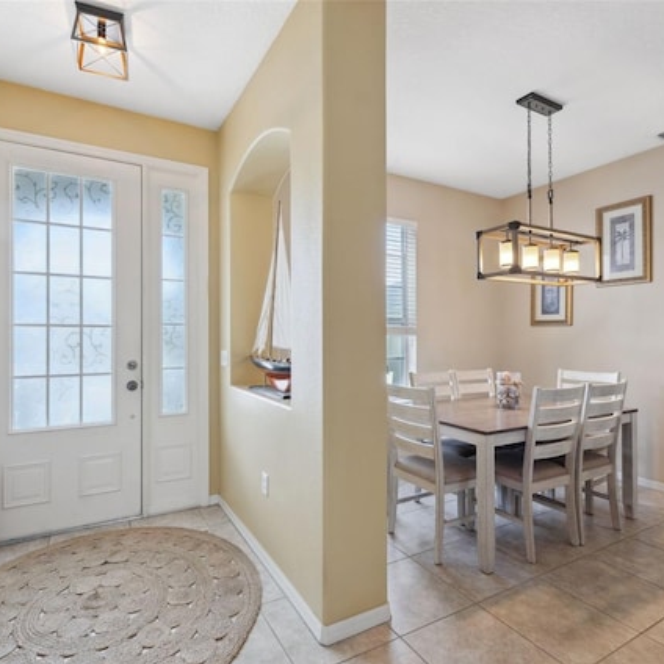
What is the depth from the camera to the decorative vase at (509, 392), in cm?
292.6
